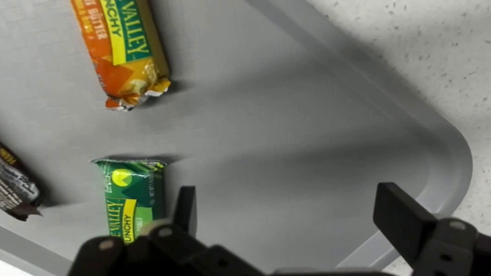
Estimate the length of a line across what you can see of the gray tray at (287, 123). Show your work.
Physical span ≈ 33.3 cm
Edges: (4, 142), (465, 142)
Apparent span = 465 - 4 = 461 px
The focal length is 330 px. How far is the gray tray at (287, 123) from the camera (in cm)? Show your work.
Depth = focal length * physical span / apparent span = 330 * 33.3 / 461 = 23.8 cm
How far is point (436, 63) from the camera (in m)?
0.222
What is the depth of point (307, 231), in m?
0.283
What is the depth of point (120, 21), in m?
0.188
